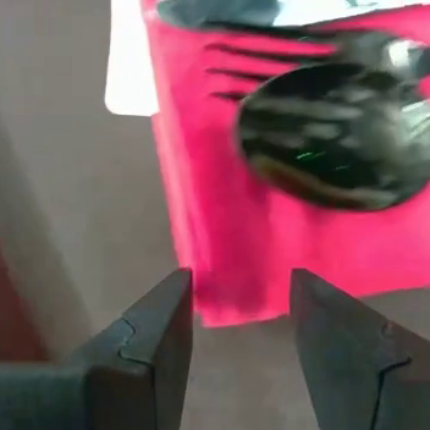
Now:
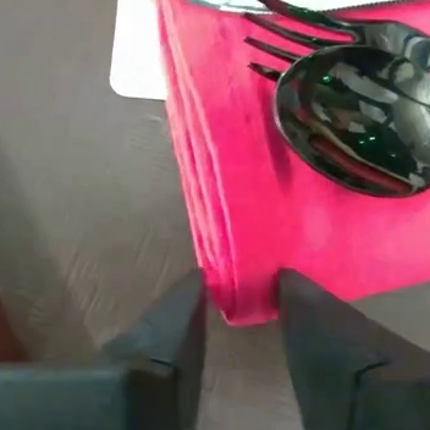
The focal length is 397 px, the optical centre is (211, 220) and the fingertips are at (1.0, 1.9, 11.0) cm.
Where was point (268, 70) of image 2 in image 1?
[236, 94]
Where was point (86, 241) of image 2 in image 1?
[86, 240]
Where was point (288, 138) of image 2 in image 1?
[250, 161]
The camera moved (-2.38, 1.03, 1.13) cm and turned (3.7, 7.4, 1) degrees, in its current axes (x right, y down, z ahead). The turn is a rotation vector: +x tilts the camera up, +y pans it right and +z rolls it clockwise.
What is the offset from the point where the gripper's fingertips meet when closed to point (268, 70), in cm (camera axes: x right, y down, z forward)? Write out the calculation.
In image 1: (236, 94)
Lens distortion: small
Without the rotation = (236, 94) rotated by (-3.7, -7.4, -1) degrees = (183, 122)
Disparity in x = 183 − 268 = -85 px
Pixels from centre = 183 − 211 = -28 px
Depth = (focal length × move right − pixels from centre × move ahead) ÷ disparity = (397 × (-2.38) − (-28) × 1.13) ÷ (-85) = (-944.86 − (-31.64)) ÷ (-85) = -913.22 ÷ (-85) = 10.7 cm
Right of the camera = (x − centre x) × depth ÷ focal length = (268 − 211) × 10.7 ÷ 397 = 1.5 cm
Down from the camera = (y − centre y) × depth ÷ focal length = (70 − 220) × 10.7 ÷ 397 = -4.0 cm
From the fingertips = (right, down, depth) − fingertips = (1.5, -4.0, 10.7) − (1.0, 1.9, 11.0) = (0.5, -5.9, -0.3) cm
Would closing now pinch that exact spot? no
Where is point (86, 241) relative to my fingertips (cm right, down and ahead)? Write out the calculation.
In image 1: (86, 240)
Lens distortion: small
Without the rotation = (86, 240) rotated by (-3.7, -7.4, -1) degrees = (27, 270)
Disparity in x = 27 − 86 = -59 px
Pixels from centre = 27 − 211 = -184 px
Depth = (focal length × move right − pixels from centre × move ahead) ÷ disparity = (397 × (-2.38) − (-184) × 1.13) ÷ (-59) = (-944.86 − (-207.92)) ÷ (-59) = -736.94 ÷ (-59) = 12.5 cm
Right of the camera = (x − centre x) × depth ÷ focal length = (86 − 211) × 12.5 ÷ 397 = -3.9 cm
Down from the camera = (y − centre y) × depth ÷ focal length = (241 − 220) × 12.5 ÷ 397 = 0.7 cm
From the fingertips = (right, down, depth) − fingertips = (-3.9, 0.7, 12.5) − (1.0, 1.9, 11.0) = (-4.9, -1.2, 1.5) cm
Would closing now pinch that exact spot? no
